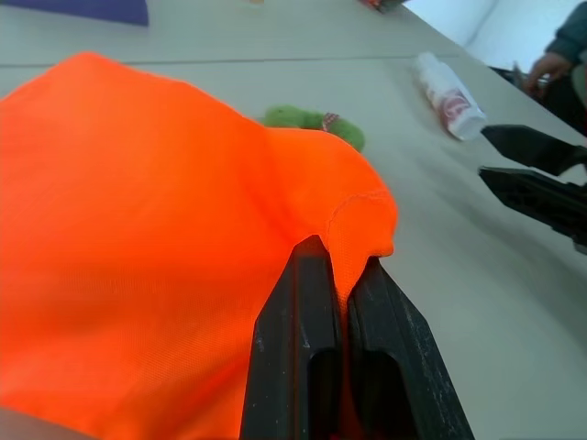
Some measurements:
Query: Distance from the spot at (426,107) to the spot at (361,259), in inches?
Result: 15.3 in.
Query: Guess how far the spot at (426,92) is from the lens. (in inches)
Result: 16.4 in.
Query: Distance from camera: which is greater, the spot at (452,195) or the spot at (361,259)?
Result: The spot at (452,195).
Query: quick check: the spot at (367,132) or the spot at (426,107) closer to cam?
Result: The spot at (367,132).
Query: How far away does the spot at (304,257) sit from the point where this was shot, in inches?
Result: 2.9 in.
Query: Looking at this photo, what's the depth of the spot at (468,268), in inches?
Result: 9.6 in.
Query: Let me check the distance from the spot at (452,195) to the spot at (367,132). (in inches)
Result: 3.5 in.
